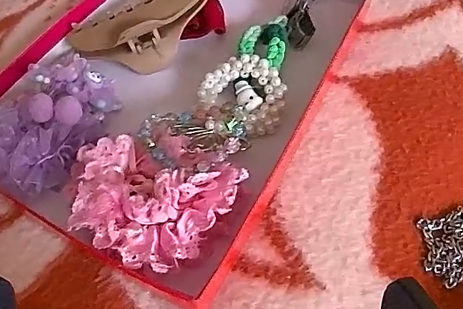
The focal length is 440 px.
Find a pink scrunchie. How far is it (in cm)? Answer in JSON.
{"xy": [148, 214], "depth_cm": 20.4}
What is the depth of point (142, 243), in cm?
20.5
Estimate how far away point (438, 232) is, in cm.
22.4
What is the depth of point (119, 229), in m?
0.20
